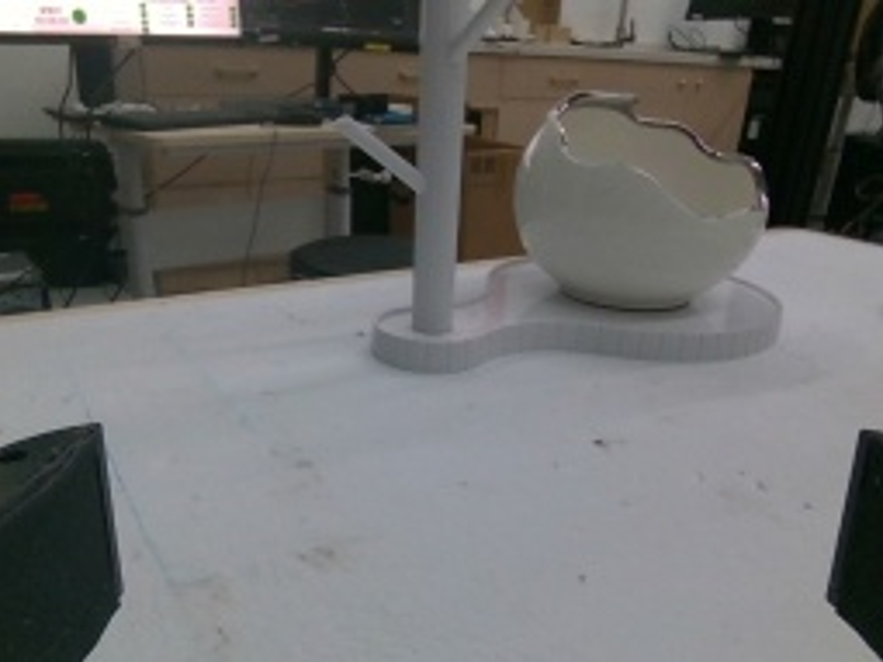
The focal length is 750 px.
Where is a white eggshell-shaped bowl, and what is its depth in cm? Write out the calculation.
Pixel: (638, 206)
Edge pixels: (526, 156), (735, 266)
Apparent size = sqrt((735 - 526)**2 + (266 - 156)**2) = 236 px
True size ~ 12.2 cm
Distance = focal length * true size / apparent size = 750 * 12.2 / 236 = 38.8 cm
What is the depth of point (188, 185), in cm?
181.0
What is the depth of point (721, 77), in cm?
307.4
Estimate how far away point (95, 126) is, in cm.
153.1
